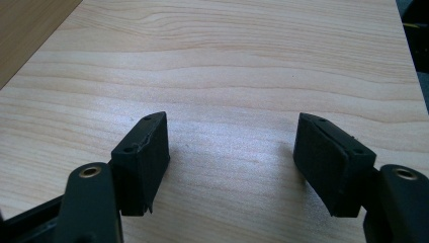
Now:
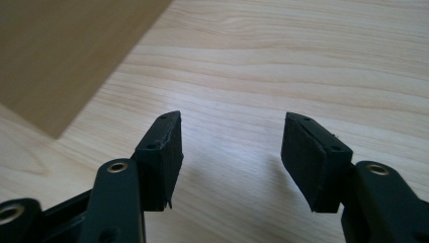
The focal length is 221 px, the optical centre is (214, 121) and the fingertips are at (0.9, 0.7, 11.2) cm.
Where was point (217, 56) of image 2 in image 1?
[134, 60]
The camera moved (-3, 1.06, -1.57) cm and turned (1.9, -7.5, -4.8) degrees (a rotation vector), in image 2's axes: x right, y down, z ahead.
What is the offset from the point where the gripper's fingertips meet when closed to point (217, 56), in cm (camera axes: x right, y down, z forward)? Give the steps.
In image 1: (134, 60)
Lens distortion: small
Corrected for the turn = (134, 60) rotated by (-1.9, 7.5, 4.8) degrees = (171, 65)
Shift in x = 171 - 217 = -46 px
Pixels from centre = 171 - 214 = -43 px
Depth = (focal length * move right - pixels from centre * move ahead) / shift = (221 * (-3) - (-43) * (-1.57)) / (-46) = (-663 - 67.51) / (-46) = -730.51 / (-46) = 15.9 cm
Right of the camera = (x - centre x) * depth / focal length = (217 - 214) * 15.9 / 221 = 0.2 cm
Down from the camera = (y - centre y) * depth / focal length = (56 - 121) * 15.9 / 221 = -4.7 cm
Offset = (right, down, depth) - fingertips = (0.2, -4.7, 15.9) - (0.9, 0.7, 11.2) = (-0.7, -5.4, 4.7) cm
If I closed now, would that point be between the fingertips? no
